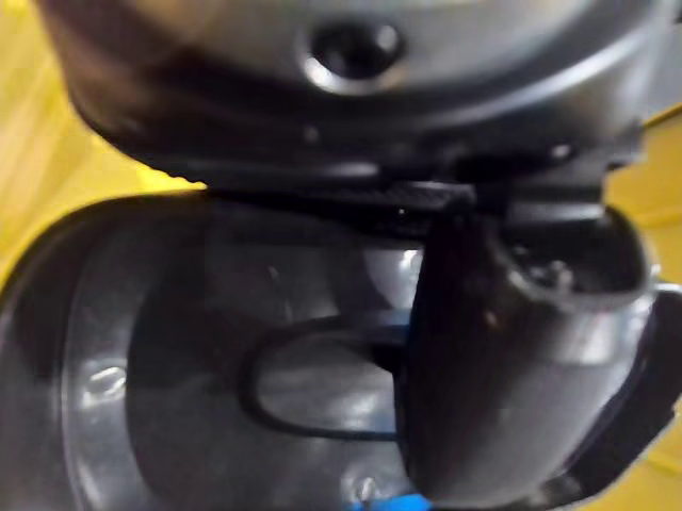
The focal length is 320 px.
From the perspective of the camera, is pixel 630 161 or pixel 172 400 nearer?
pixel 630 161

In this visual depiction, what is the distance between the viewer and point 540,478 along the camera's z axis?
0.207 ft

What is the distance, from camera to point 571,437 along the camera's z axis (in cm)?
5.6

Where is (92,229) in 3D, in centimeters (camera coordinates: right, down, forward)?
(-7.3, -1.2, 8.8)

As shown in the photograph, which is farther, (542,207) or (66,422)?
(66,422)

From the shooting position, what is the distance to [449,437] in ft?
0.214

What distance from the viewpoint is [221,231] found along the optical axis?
93 mm

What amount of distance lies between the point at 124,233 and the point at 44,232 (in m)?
0.024

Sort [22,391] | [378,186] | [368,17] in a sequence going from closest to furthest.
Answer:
[368,17] → [378,186] → [22,391]

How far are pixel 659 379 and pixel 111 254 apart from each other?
0.213 meters

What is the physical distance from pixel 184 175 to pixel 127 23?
0.077 ft

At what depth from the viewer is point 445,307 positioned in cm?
6.1

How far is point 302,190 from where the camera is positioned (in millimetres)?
63

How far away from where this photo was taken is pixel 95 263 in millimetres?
91

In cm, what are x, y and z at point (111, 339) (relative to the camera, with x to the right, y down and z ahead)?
(-7.5, 2.0, 9.7)

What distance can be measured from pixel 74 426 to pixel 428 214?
0.120 m

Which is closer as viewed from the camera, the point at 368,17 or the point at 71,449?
the point at 368,17

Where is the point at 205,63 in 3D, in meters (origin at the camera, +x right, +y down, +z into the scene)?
(-0.020, -0.028, 0.042)

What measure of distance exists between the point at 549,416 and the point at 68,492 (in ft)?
0.428

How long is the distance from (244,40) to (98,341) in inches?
3.89

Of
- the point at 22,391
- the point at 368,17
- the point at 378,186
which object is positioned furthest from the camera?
the point at 22,391

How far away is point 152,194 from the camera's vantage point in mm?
91

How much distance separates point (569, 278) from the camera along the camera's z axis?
47 mm
